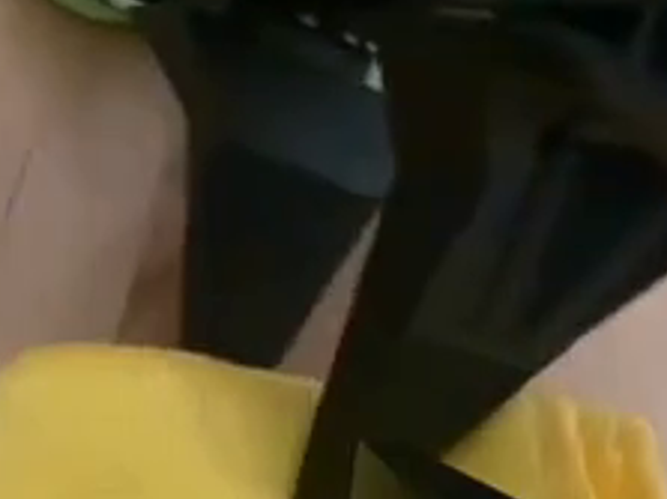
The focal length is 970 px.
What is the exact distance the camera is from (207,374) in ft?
0.520

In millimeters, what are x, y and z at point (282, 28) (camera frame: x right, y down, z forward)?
(-11, -42, 190)

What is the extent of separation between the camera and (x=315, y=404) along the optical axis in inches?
6.42

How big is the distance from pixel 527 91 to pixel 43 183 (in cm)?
11.6

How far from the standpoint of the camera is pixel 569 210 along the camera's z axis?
14.4cm

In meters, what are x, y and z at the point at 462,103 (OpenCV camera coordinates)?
(0.015, -0.019, 0.133)

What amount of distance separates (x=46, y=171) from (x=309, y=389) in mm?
84

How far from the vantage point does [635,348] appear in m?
0.232

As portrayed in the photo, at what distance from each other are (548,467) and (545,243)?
0.038m

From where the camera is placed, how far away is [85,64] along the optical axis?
23.0 cm

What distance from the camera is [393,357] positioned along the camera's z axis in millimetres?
144

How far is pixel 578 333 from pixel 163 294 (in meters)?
0.083

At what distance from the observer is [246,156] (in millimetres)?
185

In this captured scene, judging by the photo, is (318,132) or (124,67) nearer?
(318,132)

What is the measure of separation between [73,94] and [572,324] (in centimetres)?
12.6

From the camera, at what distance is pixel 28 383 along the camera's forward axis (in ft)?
0.478

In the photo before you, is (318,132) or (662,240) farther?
(318,132)

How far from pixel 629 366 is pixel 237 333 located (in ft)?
0.297

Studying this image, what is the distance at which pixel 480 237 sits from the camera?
13.9cm

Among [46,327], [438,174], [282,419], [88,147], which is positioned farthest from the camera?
[88,147]

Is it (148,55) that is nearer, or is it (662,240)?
(662,240)

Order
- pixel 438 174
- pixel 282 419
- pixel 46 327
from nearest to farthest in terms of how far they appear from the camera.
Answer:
pixel 438 174 < pixel 282 419 < pixel 46 327

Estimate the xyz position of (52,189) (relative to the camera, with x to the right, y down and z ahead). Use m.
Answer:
(-0.061, -0.013, 0.206)
